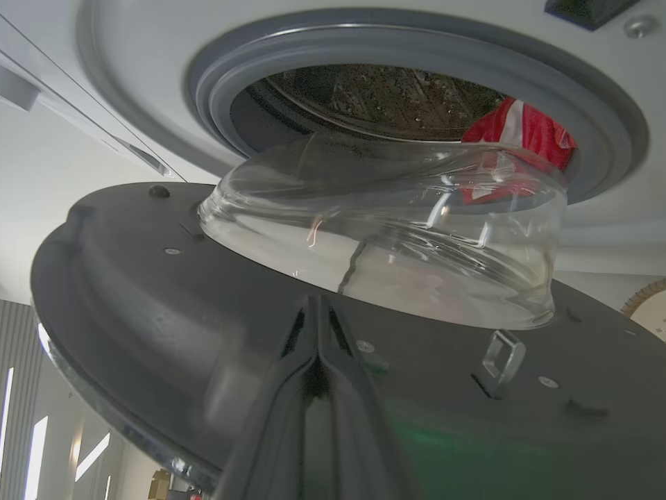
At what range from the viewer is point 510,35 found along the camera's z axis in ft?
0.388

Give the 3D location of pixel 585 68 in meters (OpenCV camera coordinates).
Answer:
(0.092, -0.066, 0.127)

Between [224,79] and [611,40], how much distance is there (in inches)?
6.77

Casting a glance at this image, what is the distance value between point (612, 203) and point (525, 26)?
21.1 cm

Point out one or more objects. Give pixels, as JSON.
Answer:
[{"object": "washing machine door", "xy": [141, 298]}, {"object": "drum", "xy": [377, 104]}]

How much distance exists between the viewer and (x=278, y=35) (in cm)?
14.2

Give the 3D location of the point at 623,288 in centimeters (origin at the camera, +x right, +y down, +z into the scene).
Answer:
(47.1, 6.3, 57.4)

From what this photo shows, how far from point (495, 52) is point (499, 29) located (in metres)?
0.011

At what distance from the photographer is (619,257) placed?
412 mm

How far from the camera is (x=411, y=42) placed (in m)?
0.130

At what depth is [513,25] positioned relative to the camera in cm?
11.3

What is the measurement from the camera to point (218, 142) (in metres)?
0.297

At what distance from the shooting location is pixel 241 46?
0.155 m

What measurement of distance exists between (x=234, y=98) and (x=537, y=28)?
0.552 ft

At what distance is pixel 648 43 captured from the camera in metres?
0.108
